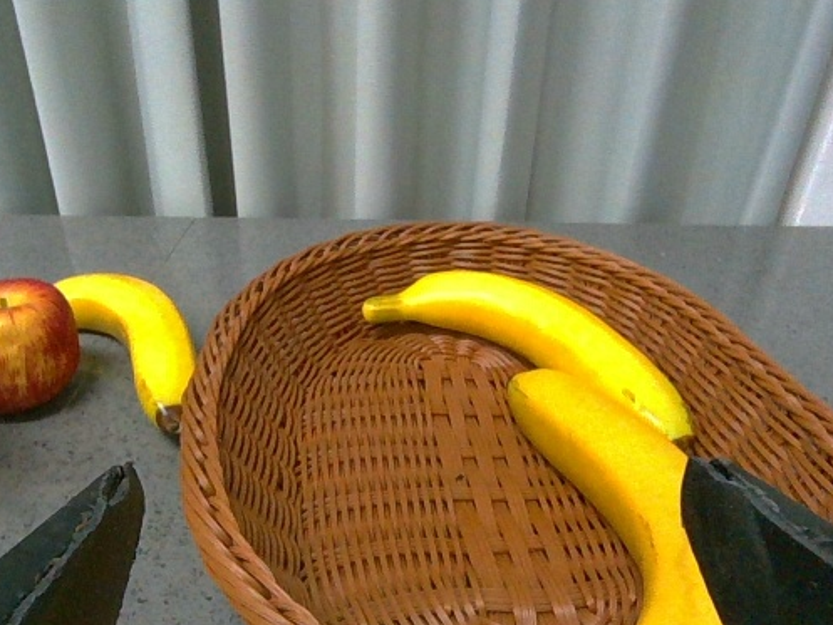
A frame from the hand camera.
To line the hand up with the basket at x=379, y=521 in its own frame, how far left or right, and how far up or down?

You'd move 9 millimetres right and 143 millimetres down.

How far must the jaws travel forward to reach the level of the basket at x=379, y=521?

Roughly 128 millimetres.

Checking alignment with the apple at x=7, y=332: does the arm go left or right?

From what I can see, left.

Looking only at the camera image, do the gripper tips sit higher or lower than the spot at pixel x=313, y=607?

The gripper tips are higher in the camera image.

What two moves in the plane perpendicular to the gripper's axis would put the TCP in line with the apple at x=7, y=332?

The gripper should go 177 millimetres left and 101 millimetres down.

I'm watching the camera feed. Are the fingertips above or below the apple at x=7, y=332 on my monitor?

The fingertips appear below the apple at x=7, y=332 in the photo.

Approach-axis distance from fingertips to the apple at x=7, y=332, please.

The apple at x=7, y=332: 214 millimetres.

